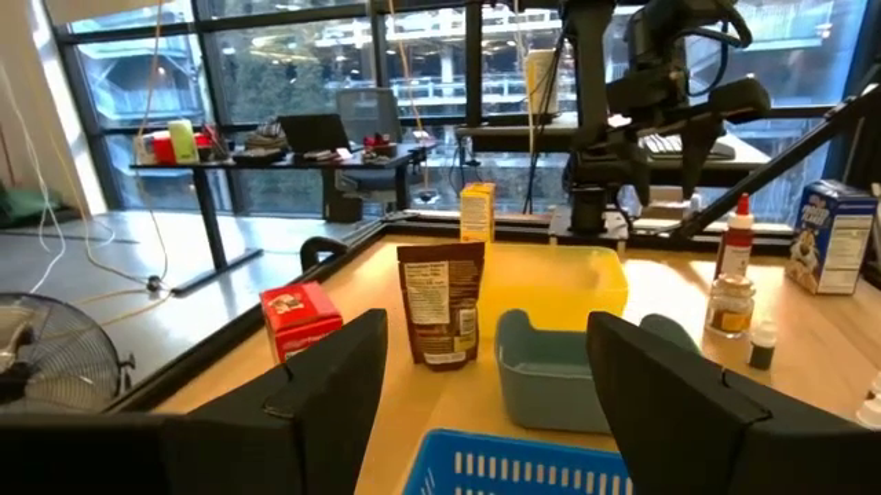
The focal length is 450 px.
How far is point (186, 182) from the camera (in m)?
3.85
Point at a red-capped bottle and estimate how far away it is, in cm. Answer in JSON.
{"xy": [735, 248], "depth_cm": 55.0}
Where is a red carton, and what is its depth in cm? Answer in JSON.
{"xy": [300, 315], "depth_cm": 28.4}
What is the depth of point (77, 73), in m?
3.68
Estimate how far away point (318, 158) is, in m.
2.17
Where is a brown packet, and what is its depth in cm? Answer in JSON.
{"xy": [442, 267], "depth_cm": 40.3}
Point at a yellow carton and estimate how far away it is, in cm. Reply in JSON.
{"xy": [478, 193], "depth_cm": 59.7}
